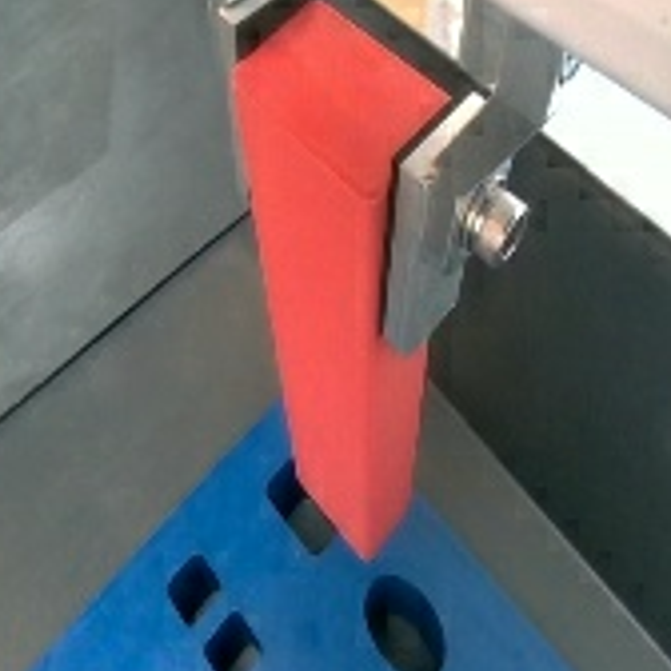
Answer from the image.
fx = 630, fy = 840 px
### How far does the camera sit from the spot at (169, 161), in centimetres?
around 46.9 cm

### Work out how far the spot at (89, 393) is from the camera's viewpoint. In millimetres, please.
around 432 mm

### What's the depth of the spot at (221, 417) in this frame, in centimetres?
around 41.9 cm

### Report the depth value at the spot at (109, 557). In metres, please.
around 0.379 m

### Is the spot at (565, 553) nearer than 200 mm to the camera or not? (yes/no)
no

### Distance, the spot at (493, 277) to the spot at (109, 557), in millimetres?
around 265 mm

